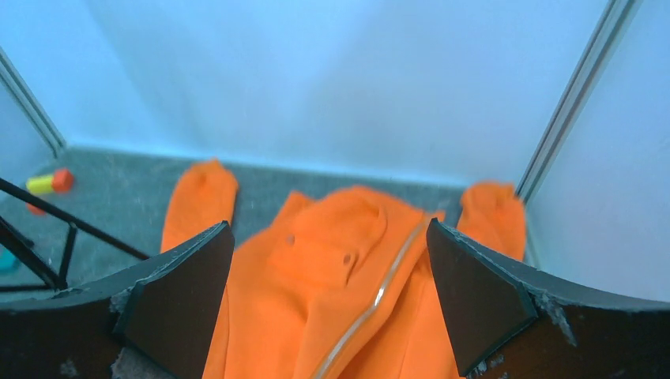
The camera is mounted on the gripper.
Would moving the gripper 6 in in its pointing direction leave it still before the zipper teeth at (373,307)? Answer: No.
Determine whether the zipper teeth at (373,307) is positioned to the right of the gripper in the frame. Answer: Yes.
